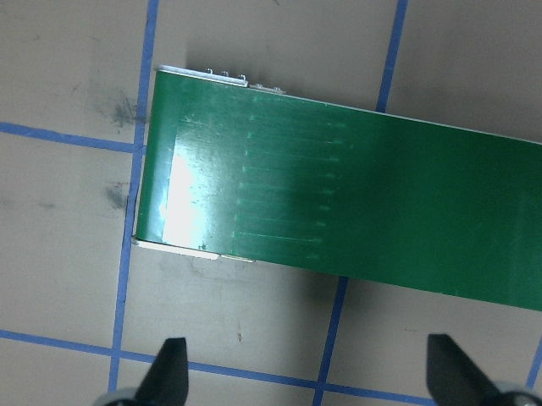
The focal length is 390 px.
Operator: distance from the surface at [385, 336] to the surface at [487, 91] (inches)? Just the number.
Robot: 11.2
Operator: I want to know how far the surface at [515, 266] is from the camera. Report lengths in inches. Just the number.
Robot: 14.2
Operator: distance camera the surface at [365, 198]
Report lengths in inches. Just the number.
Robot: 13.8
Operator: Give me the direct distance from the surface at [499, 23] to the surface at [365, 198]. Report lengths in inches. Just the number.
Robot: 9.0
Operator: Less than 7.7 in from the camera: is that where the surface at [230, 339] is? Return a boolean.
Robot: false
